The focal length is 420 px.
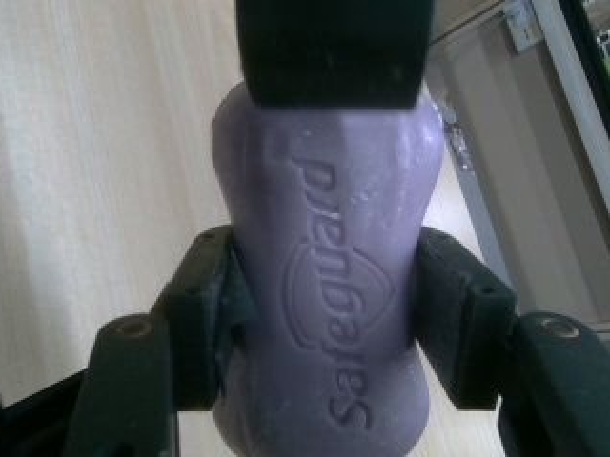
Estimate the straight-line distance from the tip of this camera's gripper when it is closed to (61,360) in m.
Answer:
0.114

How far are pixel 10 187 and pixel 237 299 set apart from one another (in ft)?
0.441

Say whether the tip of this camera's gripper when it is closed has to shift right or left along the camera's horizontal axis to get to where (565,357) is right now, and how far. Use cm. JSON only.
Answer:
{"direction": "right", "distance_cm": 3.4}

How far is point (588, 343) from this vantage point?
64 mm

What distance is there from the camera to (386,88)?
7.0 centimetres

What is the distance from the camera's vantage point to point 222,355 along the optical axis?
7.3 cm

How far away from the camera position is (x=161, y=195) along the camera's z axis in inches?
8.13

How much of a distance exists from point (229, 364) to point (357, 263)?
35 millimetres

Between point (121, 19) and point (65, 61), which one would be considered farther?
point (121, 19)

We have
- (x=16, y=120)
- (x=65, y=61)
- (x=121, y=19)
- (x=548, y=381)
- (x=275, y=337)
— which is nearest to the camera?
(x=548, y=381)

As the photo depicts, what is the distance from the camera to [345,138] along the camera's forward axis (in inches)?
2.84

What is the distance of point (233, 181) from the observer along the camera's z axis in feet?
0.252

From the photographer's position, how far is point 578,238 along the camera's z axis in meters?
0.809

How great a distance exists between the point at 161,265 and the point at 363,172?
0.487 feet

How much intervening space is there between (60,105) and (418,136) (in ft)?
0.574

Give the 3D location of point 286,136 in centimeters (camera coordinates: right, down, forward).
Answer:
(-0.3, -1.6, 7.2)

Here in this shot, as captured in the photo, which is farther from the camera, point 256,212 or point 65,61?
point 65,61

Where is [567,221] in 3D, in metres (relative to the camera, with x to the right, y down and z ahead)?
(0.502, -0.013, 0.819)

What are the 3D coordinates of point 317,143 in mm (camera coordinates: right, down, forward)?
(2, -15, 72)

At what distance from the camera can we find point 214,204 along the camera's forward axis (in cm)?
23.0

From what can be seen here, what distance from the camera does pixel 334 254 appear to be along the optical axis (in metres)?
0.075

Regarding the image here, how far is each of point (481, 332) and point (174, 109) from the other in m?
0.208

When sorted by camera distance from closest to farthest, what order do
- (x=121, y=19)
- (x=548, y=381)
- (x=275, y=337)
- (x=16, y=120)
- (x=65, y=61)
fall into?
(x=548, y=381) → (x=275, y=337) → (x=16, y=120) → (x=65, y=61) → (x=121, y=19)

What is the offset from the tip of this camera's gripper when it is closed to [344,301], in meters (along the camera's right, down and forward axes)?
(0.004, 0.007, -0.036)

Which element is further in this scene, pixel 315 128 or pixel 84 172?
pixel 84 172

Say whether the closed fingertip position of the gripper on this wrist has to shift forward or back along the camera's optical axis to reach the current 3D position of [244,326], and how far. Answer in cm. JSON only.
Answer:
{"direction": "back", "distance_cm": 3.1}
